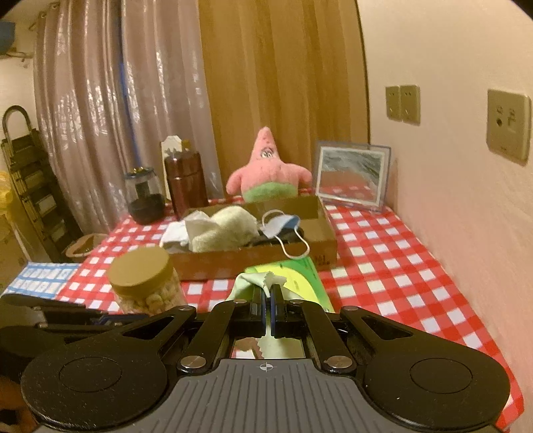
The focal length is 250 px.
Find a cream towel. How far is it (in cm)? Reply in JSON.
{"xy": [226, 230], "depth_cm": 47.0}
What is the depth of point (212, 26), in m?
0.564
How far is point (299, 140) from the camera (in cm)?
74.8
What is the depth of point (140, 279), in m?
0.268
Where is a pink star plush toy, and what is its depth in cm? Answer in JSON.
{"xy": [266, 173], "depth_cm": 64.8}
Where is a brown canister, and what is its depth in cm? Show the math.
Location: (185, 180)
Endpoints: (168, 187), (204, 180)
Size in pixels = √((204 − 168)² + (187 − 180)²) = 37 px
True size ≈ 10.6 cm
Depth = focal length × true size / size in pixels = 250 × 10.6 / 37 = 71.6 cm
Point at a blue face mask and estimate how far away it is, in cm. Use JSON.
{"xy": [282, 221], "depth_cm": 45.7}
